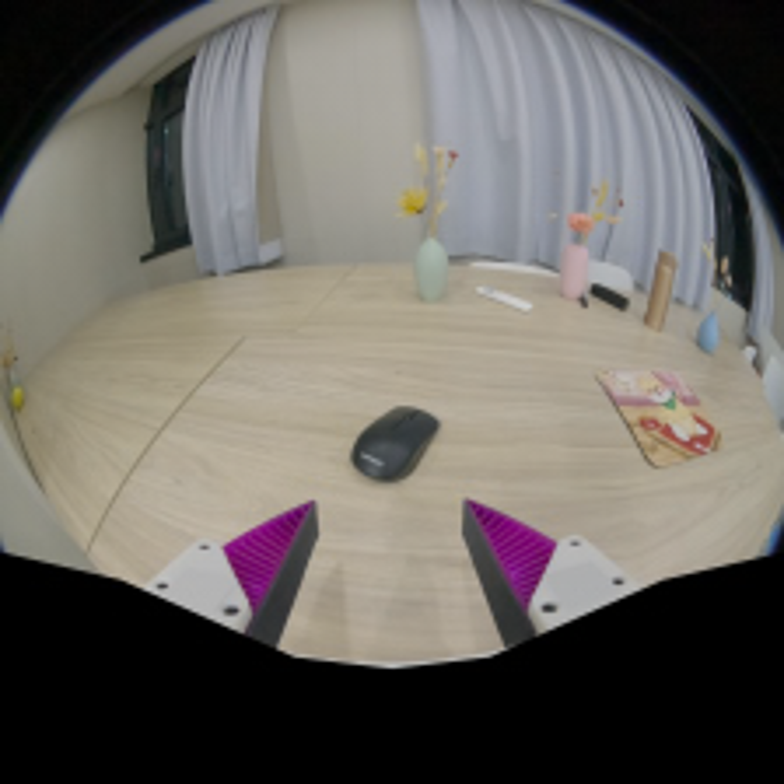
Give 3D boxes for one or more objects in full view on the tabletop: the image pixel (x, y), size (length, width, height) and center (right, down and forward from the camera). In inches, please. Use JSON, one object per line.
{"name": "black computer mouse", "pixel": [390, 449], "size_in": [3.4, 2.1, 1.3], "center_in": [0.2, 2.1, 11.8]}

